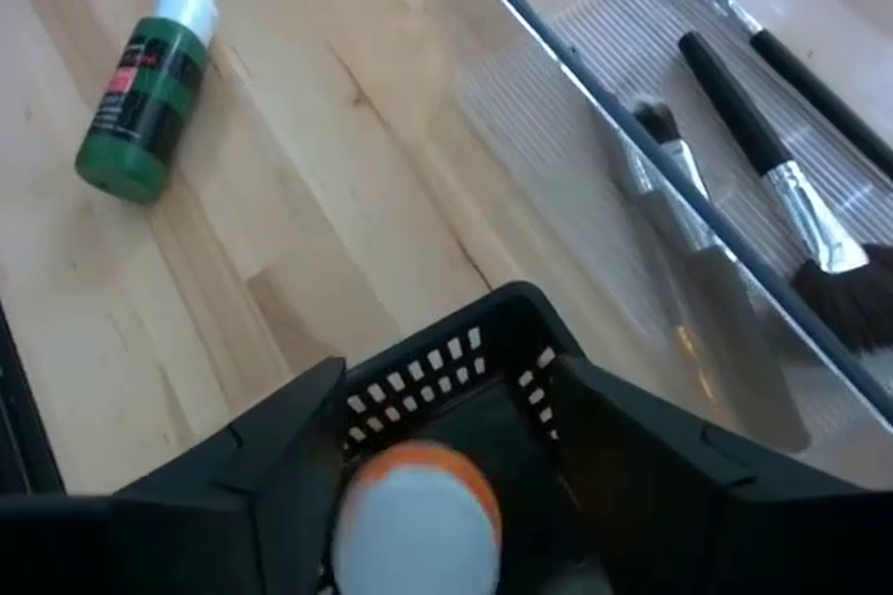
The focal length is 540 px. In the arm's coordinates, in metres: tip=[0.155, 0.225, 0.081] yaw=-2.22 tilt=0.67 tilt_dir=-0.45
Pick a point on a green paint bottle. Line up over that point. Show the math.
Green paint bottle: at (151, 93)
Spot straight below the gripper: (481, 419)
Gap right in the image ≈ -0.133 m
Gap up in the image ≈ 0.132 m
Image right, in the arm's axes = (cos(yaw), sin(yaw)) = (cos(-2.22), sin(-2.22)) = (-0.605, -0.797)
Image up, in the arm's axes = (-sin(yaw), cos(yaw)) = (0.797, -0.605)
Move = gap right * image right + gap up * image up = -0.133 * (-0.605, -0.797) + 0.132 * (0.797, -0.605) = (0.186, 0.026) m
Target = tip + move = (0.155, 0.225) + (0.186, 0.026) = (0.341, 0.251) m
Length of the move = sqrt(0.186^2 + 0.026^2) = 0.188 m
Lined up to begin with (within 0.02 m)? 0.188 >= 0.02, so no
